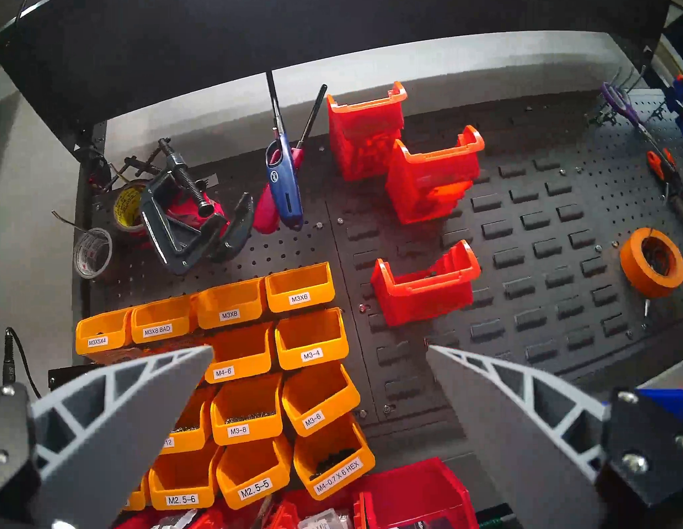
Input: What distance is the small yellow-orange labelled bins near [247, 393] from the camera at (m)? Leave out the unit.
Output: 0.450
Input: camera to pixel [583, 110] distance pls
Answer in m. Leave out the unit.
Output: 0.610
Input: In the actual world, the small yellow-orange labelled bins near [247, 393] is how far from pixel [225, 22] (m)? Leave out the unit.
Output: 0.618
